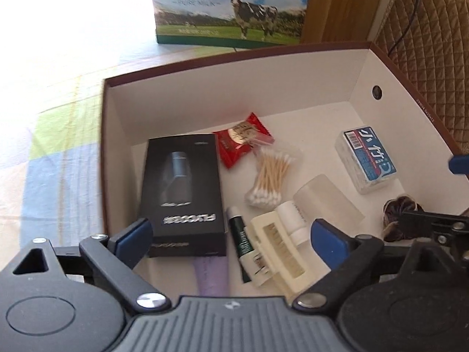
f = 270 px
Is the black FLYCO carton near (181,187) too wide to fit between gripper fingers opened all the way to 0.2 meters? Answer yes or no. No
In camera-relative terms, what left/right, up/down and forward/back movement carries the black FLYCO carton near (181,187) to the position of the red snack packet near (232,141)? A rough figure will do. 0.05 meters right, then 0.05 meters up, then 0.07 meters forward
